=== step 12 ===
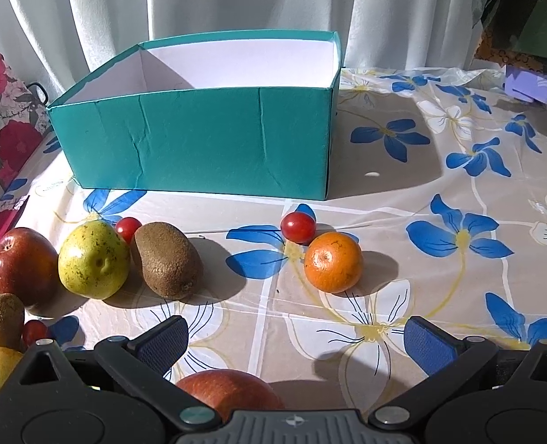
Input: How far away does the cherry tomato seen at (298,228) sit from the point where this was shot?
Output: 258mm
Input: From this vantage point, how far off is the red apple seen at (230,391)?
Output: 137mm
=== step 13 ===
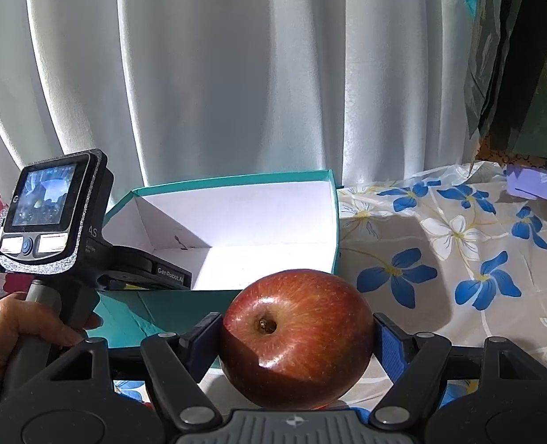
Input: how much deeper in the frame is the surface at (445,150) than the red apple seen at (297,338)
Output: 442mm
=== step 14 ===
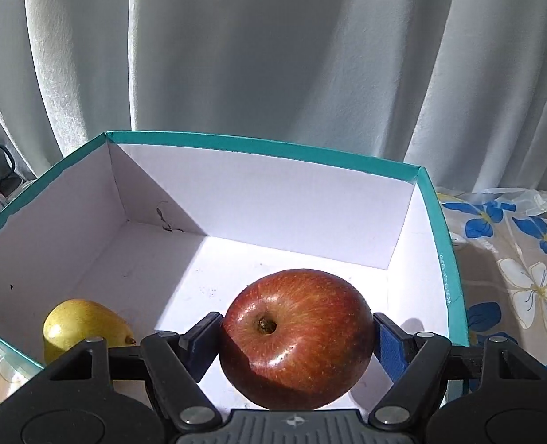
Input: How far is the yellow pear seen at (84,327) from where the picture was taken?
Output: 174mm
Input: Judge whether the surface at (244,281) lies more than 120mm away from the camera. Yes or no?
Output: yes
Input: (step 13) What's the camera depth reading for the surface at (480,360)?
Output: 73mm
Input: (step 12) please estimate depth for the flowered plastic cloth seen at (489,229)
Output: 265mm
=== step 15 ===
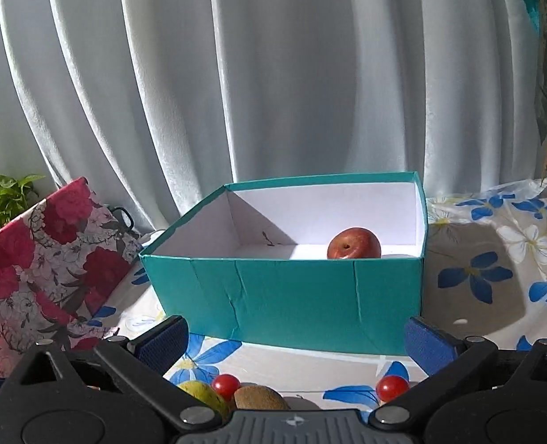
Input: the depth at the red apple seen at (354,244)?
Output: 361mm
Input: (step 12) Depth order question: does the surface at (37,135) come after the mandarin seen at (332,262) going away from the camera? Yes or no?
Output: yes
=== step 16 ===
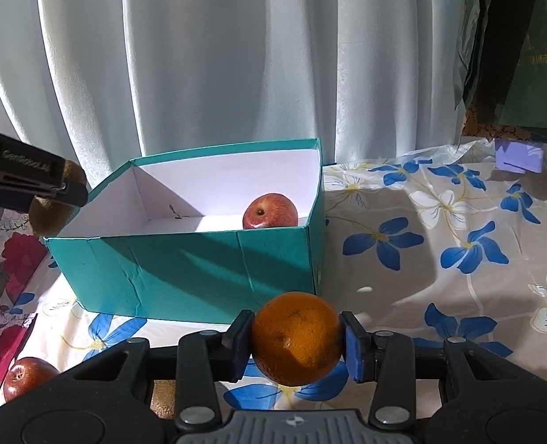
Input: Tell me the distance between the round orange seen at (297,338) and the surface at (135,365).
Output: 57mm
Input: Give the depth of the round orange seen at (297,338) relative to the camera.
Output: 110mm
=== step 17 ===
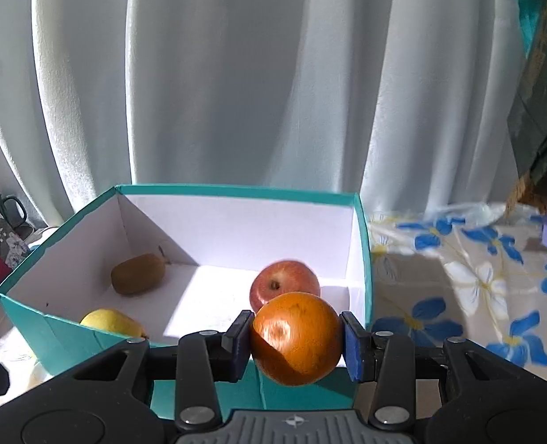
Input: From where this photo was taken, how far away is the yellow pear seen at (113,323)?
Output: 246mm
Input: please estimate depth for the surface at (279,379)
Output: 112mm
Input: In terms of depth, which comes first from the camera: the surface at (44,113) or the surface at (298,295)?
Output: the surface at (298,295)
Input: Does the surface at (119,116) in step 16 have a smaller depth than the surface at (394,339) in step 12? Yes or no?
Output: no
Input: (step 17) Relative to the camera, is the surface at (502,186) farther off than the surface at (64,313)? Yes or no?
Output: yes
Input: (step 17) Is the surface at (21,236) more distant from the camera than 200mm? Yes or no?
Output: yes
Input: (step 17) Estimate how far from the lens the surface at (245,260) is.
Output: 382mm
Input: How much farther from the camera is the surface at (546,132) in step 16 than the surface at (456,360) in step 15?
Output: 221mm
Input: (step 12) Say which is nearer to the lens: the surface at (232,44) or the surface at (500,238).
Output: the surface at (500,238)
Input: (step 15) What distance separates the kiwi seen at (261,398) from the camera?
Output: 233mm
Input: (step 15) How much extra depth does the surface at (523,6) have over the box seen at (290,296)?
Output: 59mm
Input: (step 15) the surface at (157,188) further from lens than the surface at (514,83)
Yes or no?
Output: yes
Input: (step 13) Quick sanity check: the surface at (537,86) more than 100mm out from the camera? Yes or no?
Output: yes
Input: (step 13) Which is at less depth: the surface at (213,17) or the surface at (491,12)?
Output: the surface at (491,12)
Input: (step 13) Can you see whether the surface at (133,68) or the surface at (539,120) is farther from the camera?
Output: the surface at (133,68)
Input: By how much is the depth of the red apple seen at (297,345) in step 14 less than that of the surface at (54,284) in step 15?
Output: 319mm
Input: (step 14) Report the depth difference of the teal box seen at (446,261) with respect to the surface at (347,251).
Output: -137mm
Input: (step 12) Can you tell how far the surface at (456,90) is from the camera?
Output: 496mm
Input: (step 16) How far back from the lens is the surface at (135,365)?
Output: 73mm
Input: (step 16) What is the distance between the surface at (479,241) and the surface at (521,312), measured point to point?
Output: 107mm
